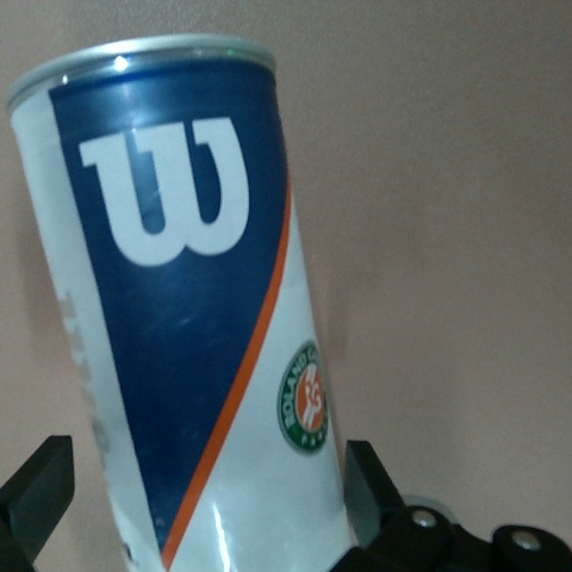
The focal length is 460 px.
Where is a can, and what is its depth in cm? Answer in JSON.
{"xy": [181, 309], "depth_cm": 10.4}
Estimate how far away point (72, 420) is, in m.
0.19
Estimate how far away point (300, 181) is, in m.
0.17
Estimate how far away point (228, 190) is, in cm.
10.4
